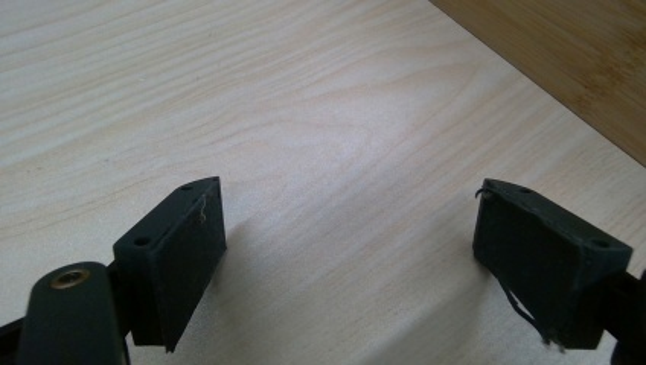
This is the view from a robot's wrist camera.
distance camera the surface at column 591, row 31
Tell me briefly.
10.8 cm.
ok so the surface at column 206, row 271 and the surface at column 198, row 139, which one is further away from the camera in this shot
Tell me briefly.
That would be the surface at column 198, row 139.
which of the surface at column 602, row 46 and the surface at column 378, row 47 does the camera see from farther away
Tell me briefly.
The surface at column 378, row 47 is deeper.
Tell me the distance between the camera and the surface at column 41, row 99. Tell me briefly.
That's 13.1 cm.
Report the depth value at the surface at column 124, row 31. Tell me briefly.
I'd estimate 15.1 cm.
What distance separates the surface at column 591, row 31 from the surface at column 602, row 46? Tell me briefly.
Around 0.6 cm.
